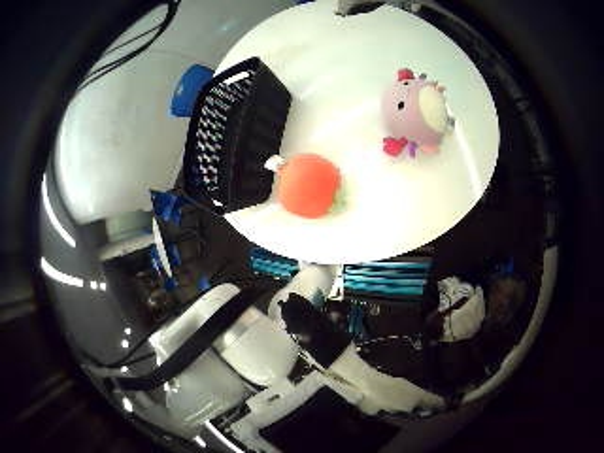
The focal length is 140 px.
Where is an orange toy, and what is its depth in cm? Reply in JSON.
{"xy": [308, 185], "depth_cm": 21.9}
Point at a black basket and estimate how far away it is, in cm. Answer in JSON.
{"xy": [236, 142], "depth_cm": 21.7}
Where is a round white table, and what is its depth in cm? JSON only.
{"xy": [378, 227], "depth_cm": 26.4}
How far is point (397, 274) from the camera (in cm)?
31.8
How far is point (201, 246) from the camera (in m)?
2.328
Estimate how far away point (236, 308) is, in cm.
17.3
